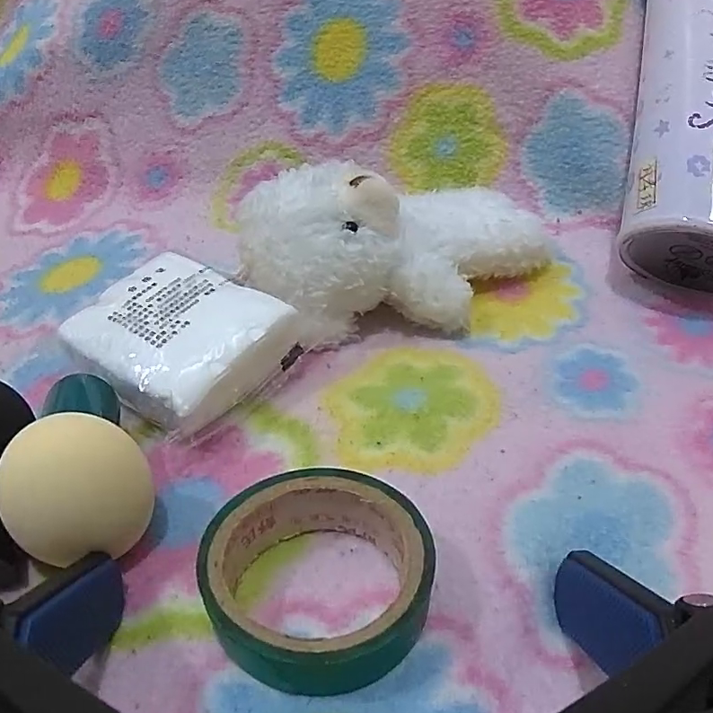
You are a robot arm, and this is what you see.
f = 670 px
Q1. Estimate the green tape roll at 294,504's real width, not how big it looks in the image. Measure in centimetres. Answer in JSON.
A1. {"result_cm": 4.6}

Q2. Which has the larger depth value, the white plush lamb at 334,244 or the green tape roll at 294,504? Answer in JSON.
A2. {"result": "white plush lamb"}

